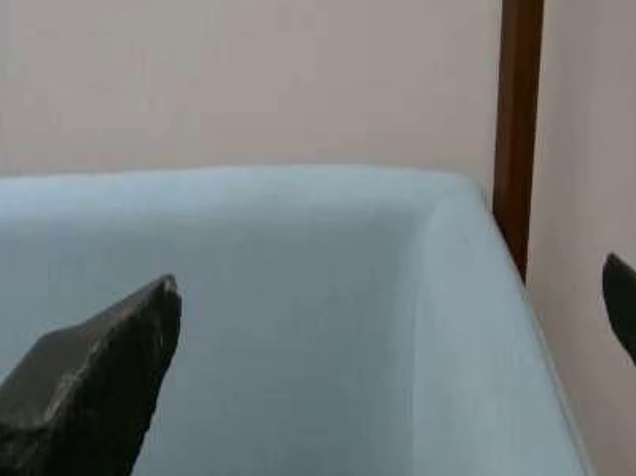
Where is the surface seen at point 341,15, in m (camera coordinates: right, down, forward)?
(0.036, -0.238, 0.760)

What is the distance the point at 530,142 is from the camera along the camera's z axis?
654mm

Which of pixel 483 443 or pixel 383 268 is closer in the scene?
pixel 483 443

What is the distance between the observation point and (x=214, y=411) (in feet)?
2.219

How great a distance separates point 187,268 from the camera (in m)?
0.657

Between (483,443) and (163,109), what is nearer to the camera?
(483,443)

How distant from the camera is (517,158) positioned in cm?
65.9

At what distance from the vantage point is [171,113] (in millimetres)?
776

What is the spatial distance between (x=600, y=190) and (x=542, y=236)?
0.106 meters

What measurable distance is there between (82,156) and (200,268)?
0.856 feet

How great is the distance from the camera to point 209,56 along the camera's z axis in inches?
30.12

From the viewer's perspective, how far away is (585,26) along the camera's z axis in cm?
77.0

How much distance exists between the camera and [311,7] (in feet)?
2.485

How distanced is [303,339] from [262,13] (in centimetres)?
35.3

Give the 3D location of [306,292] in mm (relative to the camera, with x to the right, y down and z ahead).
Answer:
(-13, 53, 662)

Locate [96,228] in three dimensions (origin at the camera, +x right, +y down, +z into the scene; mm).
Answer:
(-271, -7, 656)

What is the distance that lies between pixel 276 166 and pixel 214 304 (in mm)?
170

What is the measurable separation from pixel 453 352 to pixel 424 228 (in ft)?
0.567

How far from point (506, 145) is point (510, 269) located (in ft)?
0.569

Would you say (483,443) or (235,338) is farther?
(235,338)

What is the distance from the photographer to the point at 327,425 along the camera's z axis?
681mm
